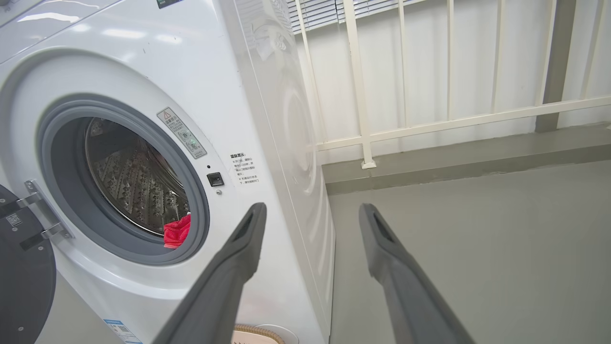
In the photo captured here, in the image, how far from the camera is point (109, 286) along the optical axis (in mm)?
502

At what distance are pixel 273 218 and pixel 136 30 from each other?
30.1cm

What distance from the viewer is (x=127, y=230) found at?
0.520 metres

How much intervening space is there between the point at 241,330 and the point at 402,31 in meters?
1.158

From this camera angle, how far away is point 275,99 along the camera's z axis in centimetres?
38.7

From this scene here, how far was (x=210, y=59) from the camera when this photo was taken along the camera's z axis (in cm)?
27.3

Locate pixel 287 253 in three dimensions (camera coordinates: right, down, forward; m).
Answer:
(-0.026, 0.132, 0.384)

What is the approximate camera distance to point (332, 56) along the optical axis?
3.385 feet

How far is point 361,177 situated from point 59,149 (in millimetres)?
1042

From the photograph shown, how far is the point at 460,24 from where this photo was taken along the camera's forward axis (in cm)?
92.0

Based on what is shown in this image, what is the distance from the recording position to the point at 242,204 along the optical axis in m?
0.356

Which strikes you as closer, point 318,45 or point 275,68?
point 275,68

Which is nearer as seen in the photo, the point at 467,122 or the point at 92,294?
the point at 92,294

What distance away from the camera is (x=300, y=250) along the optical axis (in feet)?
1.353

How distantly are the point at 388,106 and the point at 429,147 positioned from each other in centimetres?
35.6

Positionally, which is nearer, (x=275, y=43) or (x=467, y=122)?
(x=275, y=43)

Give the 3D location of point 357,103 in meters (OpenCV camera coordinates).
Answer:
(0.245, -0.315, 1.049)
